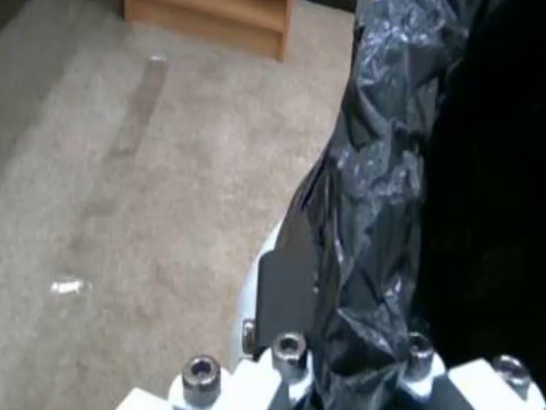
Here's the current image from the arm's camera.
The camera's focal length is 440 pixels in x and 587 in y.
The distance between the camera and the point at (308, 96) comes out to 102.7 cm.
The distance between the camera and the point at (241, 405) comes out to 7.9 cm.
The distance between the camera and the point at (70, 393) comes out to 49.6 cm.
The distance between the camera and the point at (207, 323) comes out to 59.1 cm.
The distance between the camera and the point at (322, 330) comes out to 9.3 cm.
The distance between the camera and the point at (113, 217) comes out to 68.0 cm.
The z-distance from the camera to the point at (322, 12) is 137.9 cm.
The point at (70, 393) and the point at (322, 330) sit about 48.9 cm from each other.
